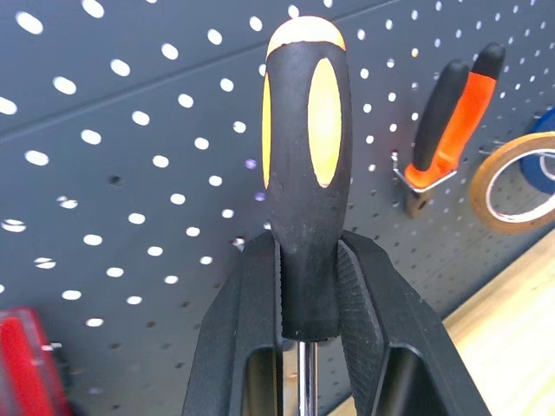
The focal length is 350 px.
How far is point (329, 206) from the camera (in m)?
0.085
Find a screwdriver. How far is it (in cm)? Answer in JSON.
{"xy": [307, 130], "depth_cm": 8.1}
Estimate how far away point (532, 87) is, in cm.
30.2
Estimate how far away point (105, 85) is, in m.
0.140
